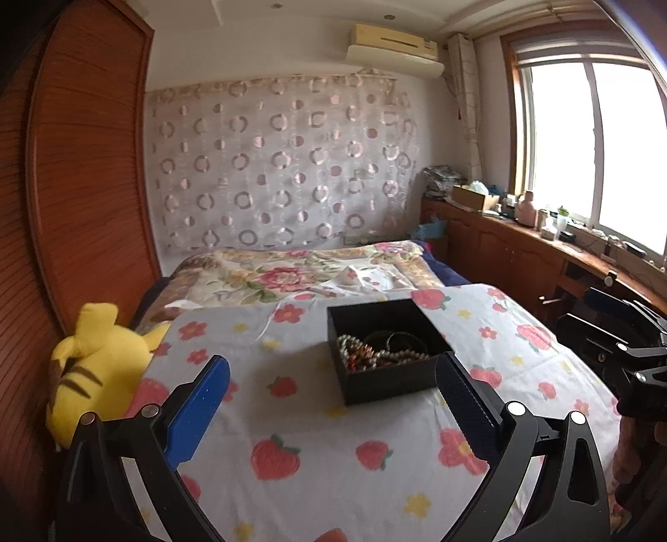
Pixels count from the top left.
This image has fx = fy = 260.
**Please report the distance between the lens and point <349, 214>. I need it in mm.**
2165

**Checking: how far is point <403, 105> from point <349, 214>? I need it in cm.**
114.2

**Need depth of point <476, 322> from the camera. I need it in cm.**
39.7

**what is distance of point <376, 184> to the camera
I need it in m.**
2.081

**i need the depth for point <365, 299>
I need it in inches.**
18.5

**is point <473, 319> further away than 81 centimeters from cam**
No.

